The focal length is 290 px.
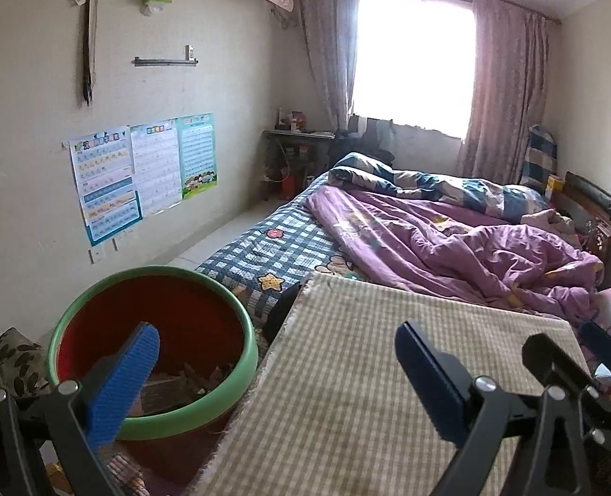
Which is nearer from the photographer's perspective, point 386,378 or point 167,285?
point 386,378

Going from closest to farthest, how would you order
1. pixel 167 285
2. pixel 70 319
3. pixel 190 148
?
pixel 70 319
pixel 167 285
pixel 190 148

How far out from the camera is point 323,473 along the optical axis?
210 millimetres

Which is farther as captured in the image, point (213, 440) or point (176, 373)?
point (176, 373)

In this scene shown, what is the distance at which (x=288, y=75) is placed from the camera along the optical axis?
8.791ft

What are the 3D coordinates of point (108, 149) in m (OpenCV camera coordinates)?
(-1.015, -0.516, 1.198)

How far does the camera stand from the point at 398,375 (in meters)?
0.319

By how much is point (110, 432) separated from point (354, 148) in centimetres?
280.2

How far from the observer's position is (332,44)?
235.1cm

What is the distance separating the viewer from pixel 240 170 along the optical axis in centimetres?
249.0

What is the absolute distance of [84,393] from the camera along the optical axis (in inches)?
2.18

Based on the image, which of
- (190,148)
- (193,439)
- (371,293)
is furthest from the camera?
(190,148)

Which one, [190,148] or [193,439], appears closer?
[193,439]

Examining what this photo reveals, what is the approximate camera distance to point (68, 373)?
220mm

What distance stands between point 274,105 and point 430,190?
190.2 centimetres

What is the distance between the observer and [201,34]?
4.954 ft

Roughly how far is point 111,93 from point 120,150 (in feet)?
1.082

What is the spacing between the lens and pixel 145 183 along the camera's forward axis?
152.1cm

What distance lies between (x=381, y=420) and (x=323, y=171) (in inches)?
110.23

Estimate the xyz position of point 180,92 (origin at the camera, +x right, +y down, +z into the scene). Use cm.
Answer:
(-78.5, -100.7, 155.1)

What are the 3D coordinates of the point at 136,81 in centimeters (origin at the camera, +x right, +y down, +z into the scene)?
(-90.9, -92.3, 120.6)

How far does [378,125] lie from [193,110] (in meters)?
1.750

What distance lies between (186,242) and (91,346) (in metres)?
1.853
